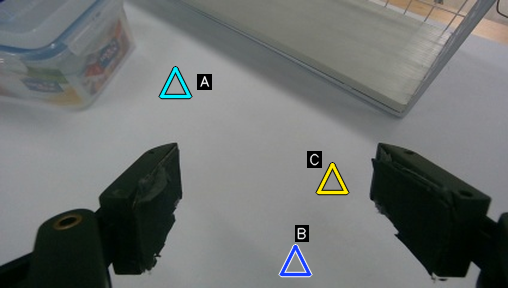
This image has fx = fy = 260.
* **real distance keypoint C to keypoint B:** 2.8 inches
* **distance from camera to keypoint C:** 8.3 inches
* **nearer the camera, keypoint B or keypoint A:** keypoint B
